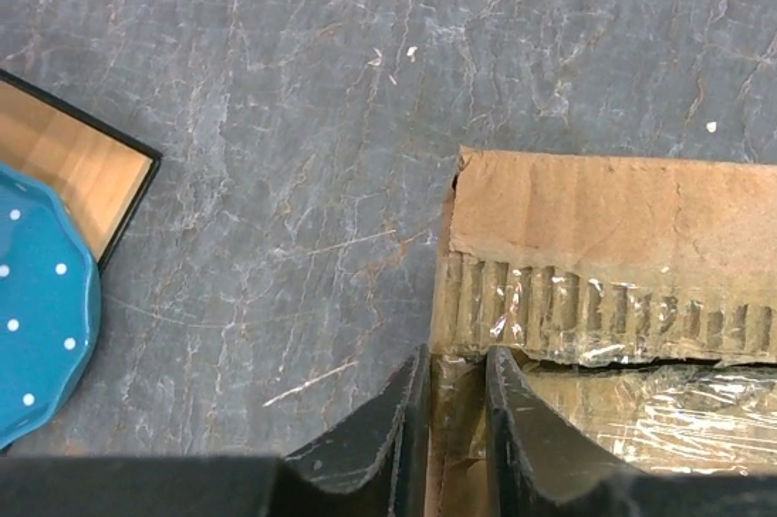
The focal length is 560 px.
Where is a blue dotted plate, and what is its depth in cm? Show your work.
Location: (49, 271)
Endpoints: (50, 189), (50, 418)
Size in pixels = 418 - 189 = 229 px
Physical size: about 14.1 cm
Depth = focal length * physical size / size in pixels = 560 * 14.1 / 229 = 34.5 cm
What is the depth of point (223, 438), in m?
0.363
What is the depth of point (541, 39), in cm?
37.0
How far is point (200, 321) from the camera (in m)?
0.370
